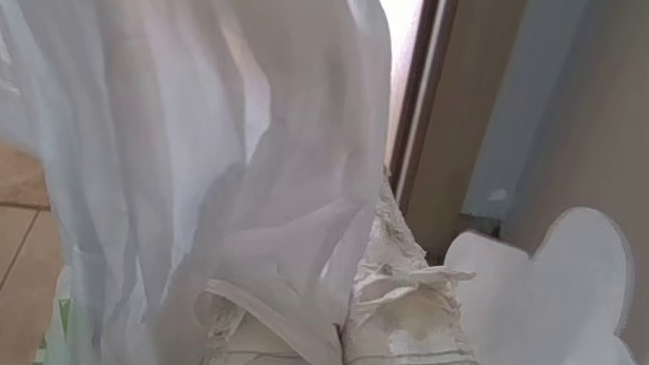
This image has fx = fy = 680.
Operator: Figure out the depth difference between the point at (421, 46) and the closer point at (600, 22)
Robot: 0.118 m.
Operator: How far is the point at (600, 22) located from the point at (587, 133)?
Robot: 0.111 m.
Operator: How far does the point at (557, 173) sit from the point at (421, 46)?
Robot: 0.215 m.
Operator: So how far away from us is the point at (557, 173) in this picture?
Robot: 0.794 m.
